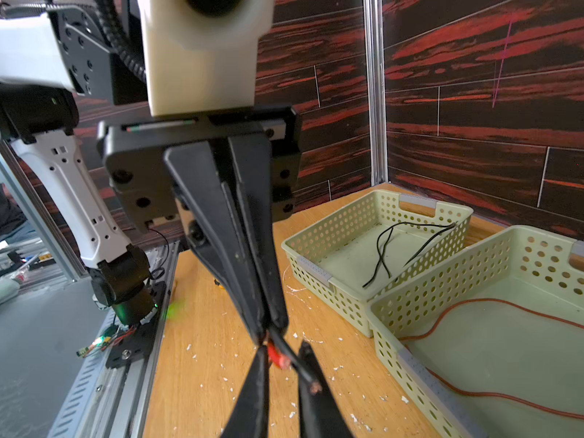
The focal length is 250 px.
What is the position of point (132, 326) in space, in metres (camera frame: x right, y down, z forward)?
(-0.298, 0.187, 0.446)

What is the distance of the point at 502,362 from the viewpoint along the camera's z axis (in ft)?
0.987

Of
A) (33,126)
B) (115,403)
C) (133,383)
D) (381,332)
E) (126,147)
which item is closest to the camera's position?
(126,147)

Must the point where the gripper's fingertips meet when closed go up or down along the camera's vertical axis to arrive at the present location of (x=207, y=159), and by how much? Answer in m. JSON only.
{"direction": "up", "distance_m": 0.074}

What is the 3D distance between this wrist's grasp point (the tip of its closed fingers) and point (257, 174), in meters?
0.071

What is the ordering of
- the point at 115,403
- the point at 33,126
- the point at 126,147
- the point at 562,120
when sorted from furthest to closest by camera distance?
1. the point at 562,120
2. the point at 115,403
3. the point at 33,126
4. the point at 126,147

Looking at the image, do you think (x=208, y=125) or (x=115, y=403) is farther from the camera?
(x=115, y=403)

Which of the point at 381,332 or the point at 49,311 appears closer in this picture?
the point at 381,332

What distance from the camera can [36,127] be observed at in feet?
1.020

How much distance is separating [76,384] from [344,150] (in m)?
0.851

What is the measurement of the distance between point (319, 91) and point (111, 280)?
70.3 cm

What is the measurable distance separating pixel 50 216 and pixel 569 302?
1063 millimetres

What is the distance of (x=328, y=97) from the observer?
0.772 meters

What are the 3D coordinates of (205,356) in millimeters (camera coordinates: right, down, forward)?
(-139, 205, 387)

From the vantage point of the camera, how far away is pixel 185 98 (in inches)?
4.43

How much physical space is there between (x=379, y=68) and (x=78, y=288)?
1.042 meters

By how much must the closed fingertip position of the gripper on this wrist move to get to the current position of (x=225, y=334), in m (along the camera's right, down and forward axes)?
(-0.110, 0.136, 0.323)

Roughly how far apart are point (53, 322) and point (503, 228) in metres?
0.981

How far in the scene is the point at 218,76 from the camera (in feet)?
0.353

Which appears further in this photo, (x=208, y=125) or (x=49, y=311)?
(x=49, y=311)

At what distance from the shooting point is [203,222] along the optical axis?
98 millimetres

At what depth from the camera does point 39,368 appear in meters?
0.419

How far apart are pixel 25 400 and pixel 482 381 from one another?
2.119 feet

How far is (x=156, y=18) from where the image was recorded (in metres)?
0.065

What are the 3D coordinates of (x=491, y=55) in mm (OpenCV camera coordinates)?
(375, -290, 476)

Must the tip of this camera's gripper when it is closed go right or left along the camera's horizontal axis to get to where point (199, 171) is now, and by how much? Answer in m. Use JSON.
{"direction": "left", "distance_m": 0.034}

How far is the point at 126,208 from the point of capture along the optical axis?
121 mm
